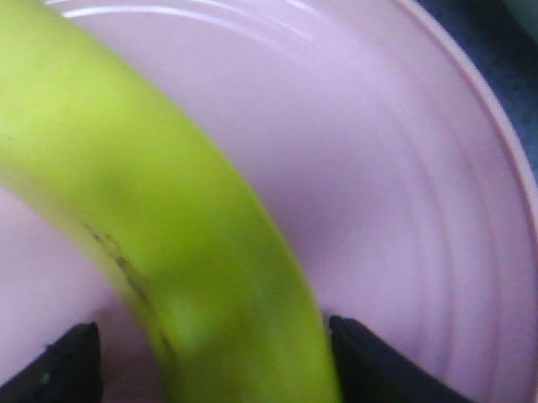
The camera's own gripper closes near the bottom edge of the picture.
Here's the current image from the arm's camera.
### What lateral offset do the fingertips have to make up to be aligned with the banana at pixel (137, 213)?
1.4 centimeters to the left.

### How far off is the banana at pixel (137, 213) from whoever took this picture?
10.0 centimeters.

